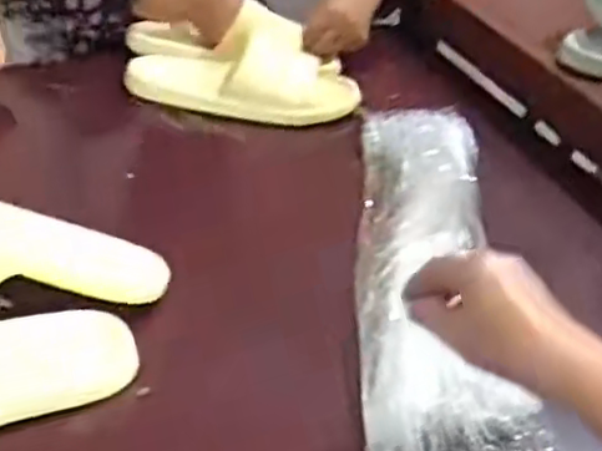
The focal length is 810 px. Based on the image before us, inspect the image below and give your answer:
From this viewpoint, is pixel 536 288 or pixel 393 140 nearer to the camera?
pixel 536 288

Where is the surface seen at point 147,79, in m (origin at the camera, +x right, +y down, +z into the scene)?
(-0.179, -0.171, 0.966)

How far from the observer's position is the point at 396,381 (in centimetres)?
59.0

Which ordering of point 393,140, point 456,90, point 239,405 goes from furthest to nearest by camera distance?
point 456,90 → point 393,140 → point 239,405

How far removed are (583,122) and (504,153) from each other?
0.175m

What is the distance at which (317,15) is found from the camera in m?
1.010

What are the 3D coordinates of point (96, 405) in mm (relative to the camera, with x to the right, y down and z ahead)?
(-153, 135, 607)

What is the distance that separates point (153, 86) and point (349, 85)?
0.756 ft

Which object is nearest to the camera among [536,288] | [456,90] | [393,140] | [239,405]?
[536,288]

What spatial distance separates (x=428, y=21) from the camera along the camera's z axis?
45.11 inches

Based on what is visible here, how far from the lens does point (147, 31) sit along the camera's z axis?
3.470 ft

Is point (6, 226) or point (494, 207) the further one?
point (494, 207)

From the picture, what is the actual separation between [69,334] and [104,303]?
0.043 meters

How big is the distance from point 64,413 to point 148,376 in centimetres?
6.6

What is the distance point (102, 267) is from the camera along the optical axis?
2.179ft

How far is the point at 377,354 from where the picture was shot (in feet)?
2.004

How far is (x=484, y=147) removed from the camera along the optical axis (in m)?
1.086

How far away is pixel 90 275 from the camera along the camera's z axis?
0.654 meters

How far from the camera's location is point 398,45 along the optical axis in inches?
48.03

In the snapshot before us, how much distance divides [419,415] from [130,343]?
0.226 m

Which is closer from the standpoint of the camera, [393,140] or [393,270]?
[393,270]

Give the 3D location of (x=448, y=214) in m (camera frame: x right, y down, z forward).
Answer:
(0.135, -0.010, 0.744)

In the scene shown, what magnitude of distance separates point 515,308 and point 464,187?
0.334 metres
